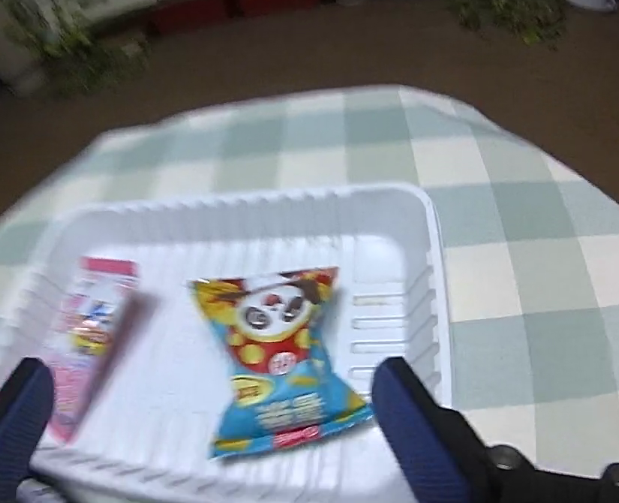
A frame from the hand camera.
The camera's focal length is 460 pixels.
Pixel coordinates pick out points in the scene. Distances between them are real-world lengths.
Q: Let me check the distance from point (584, 167) to point (283, 76).
A: 88.0 cm
Q: Let me check the distance from point (40, 456) to point (442, 72).
A: 128.3 cm
Q: Let me check the distance from point (172, 360) to point (176, 163).
A: 18.0 cm
Q: Is it the case that point (584, 167) lies farther from the camera than point (176, 163)?
A: Yes
Q: How much farther from the viewer is point (40, 456) than point (392, 373)?
A: 9.2 cm
Q: Give me the range from the camera to point (172, 360).
A: 26.0 cm
Q: Say the depth of point (283, 76).
A: 131.0 cm
Q: How far is point (442, 72) from where the picture was taken?
A: 119.7 cm
